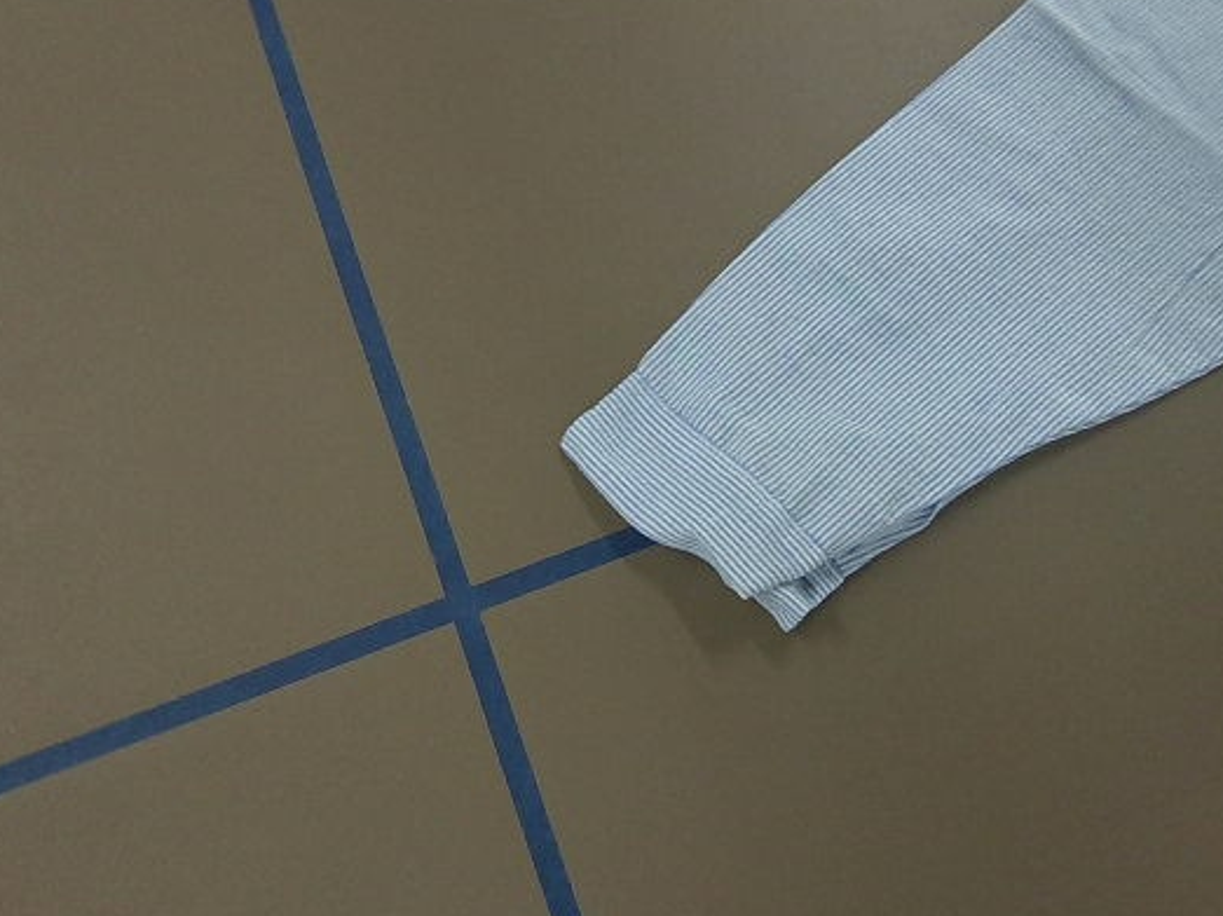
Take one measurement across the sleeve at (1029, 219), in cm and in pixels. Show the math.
Real size: about 16.0 cm
Opposite edges: (930, 88), (1161, 395)
Size in pixels = sqrt((1161 - 930)^2 + (395 - 88)^2) = 384 px
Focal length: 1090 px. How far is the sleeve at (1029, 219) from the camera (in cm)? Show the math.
Distance = focal length * real size / size in pixels = 1090 * 16.0 / 384 = 45.4 cm
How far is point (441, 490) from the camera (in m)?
0.421
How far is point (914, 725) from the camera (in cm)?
39.8
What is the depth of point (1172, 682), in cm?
40.1
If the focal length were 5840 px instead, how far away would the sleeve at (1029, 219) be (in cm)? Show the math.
Distance = focal length * real size / size in pixels = 5840 * 16.0 / 384 = 243.3 cm
